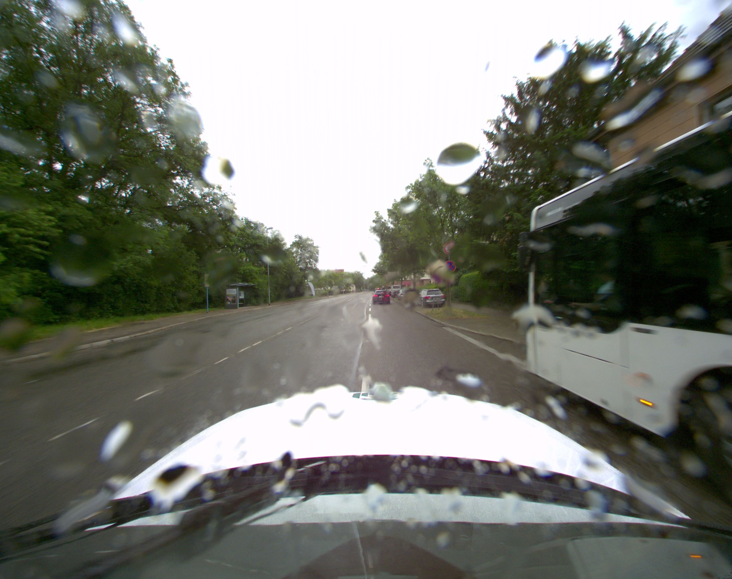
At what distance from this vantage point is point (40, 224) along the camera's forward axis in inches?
455

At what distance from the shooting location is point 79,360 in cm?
744

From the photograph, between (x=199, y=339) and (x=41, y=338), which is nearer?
(x=199, y=339)

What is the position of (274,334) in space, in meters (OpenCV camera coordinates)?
(-3.43, 1.64, 9.73)

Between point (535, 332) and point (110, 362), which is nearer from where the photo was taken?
point (535, 332)

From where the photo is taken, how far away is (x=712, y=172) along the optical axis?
2.38 meters

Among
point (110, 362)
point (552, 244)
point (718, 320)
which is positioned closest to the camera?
point (718, 320)

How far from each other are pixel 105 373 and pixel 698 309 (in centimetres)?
893

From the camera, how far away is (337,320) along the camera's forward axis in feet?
45.8

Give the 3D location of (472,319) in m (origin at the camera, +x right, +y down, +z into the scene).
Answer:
(4.56, 1.42, 12.26)

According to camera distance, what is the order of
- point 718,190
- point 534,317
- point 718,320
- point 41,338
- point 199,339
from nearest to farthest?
point 718,320
point 718,190
point 534,317
point 199,339
point 41,338

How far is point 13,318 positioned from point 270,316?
1078cm

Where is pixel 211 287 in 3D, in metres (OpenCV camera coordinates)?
(-17.35, -0.03, 29.77)

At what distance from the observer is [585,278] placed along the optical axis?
308cm

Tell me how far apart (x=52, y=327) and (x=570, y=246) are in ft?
64.1

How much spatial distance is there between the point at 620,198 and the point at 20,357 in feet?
46.5

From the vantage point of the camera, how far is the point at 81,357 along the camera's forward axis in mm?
7759

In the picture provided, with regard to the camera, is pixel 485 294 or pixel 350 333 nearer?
pixel 350 333

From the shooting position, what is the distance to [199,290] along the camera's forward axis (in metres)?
27.9

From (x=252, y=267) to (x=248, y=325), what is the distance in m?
23.5

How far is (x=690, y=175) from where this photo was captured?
2435mm

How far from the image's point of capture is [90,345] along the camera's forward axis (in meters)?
9.79

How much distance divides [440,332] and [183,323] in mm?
15755
